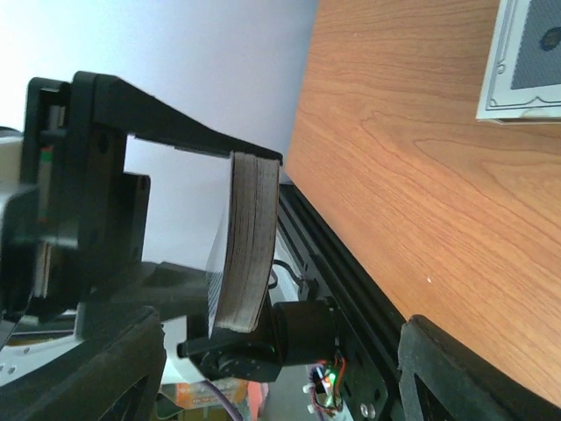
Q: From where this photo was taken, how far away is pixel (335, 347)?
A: 33 centimeters
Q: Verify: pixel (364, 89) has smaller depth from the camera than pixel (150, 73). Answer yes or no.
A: yes
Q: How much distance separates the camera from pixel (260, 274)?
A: 12 centimeters
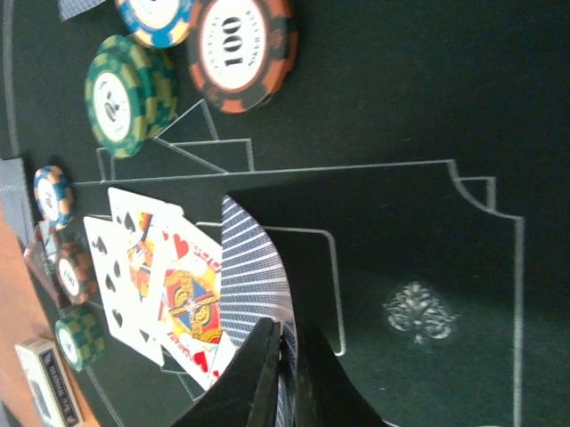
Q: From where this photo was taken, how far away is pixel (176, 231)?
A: 16 centimeters
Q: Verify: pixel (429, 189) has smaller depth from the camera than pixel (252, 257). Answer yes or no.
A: yes
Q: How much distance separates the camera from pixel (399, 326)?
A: 10 centimeters
